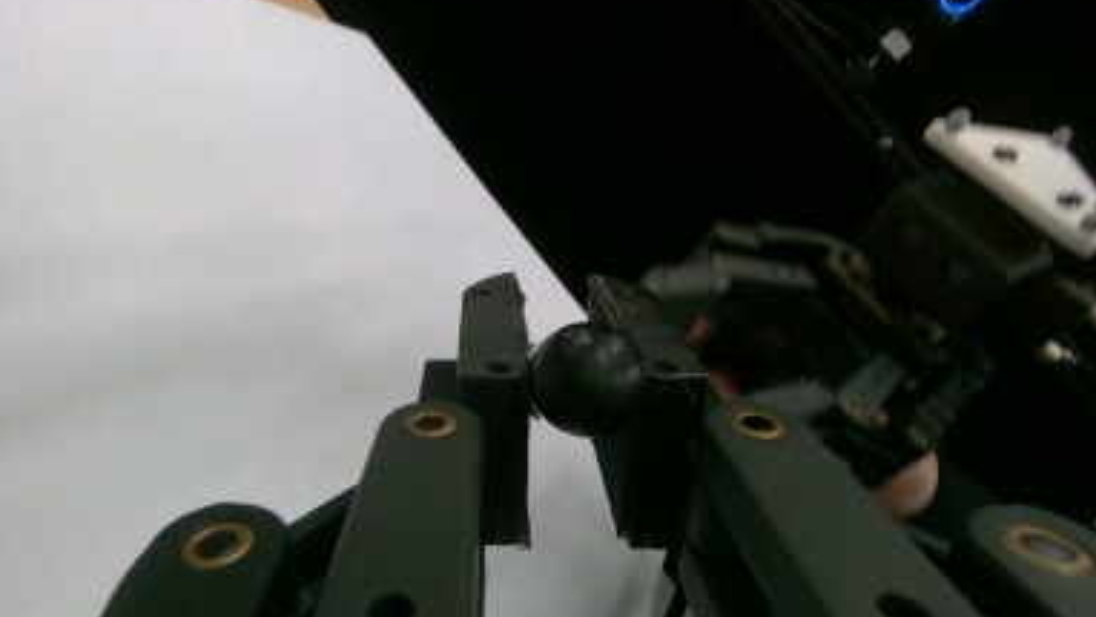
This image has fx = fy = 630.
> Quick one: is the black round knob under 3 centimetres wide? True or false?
true
